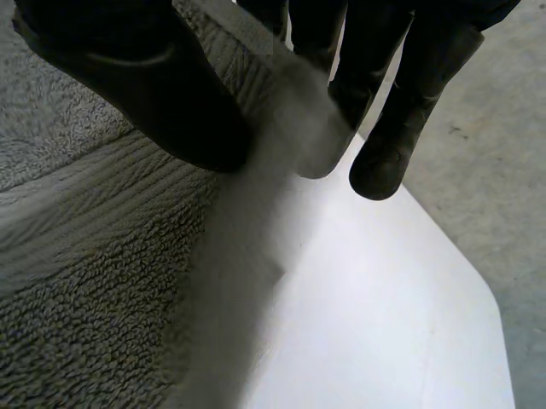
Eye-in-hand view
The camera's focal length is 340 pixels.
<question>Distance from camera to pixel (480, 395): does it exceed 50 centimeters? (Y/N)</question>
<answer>N</answer>
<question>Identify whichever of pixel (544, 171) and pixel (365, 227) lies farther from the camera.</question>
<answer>pixel (544, 171)</answer>
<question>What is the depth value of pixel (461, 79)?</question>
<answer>45.5 centimeters</answer>
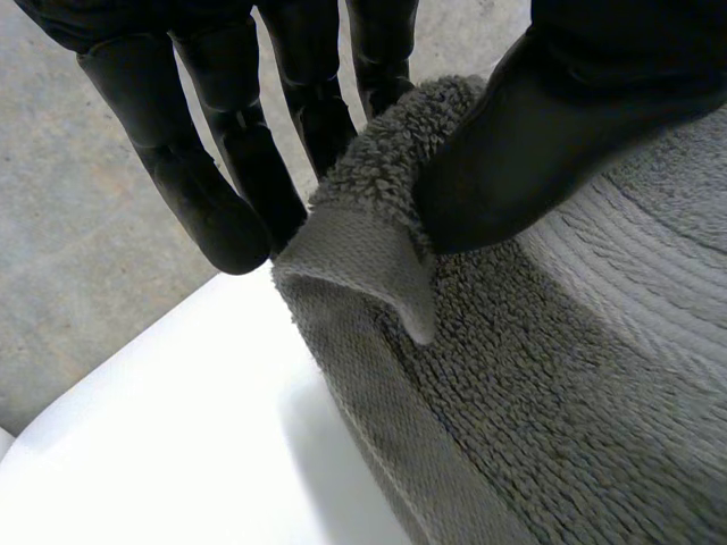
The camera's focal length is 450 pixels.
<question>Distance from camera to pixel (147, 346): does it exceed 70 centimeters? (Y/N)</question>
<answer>N</answer>
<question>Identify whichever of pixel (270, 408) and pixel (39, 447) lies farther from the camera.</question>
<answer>pixel (39, 447)</answer>
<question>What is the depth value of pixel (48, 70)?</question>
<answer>43.5 centimeters</answer>
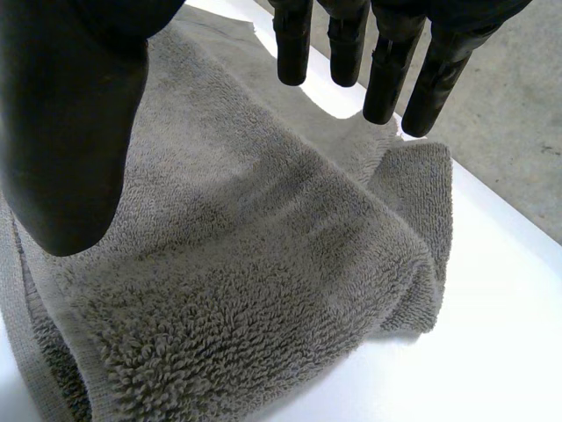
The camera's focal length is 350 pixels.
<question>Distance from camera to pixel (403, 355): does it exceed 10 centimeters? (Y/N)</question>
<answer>Y</answer>
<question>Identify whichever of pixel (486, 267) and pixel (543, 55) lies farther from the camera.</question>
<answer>pixel (543, 55)</answer>
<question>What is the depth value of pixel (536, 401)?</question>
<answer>24.8 centimeters</answer>
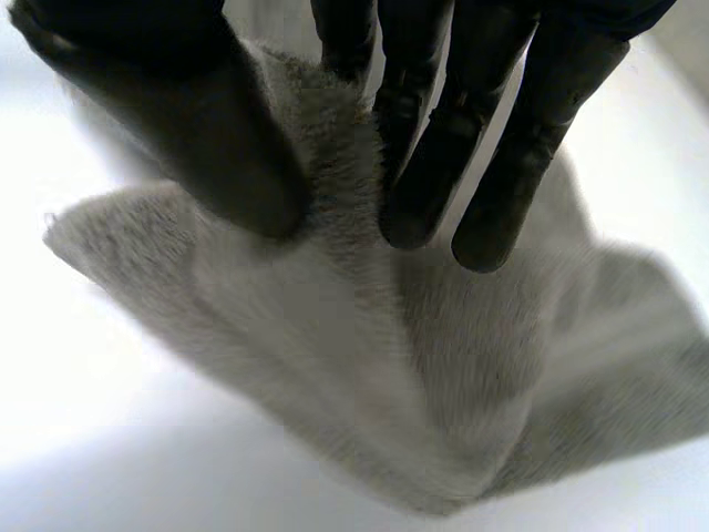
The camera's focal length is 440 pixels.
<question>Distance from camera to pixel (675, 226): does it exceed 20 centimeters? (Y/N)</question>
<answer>Y</answer>
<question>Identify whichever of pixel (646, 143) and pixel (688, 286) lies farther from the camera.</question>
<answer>pixel (646, 143)</answer>
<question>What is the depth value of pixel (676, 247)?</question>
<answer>39.8 centimeters</answer>
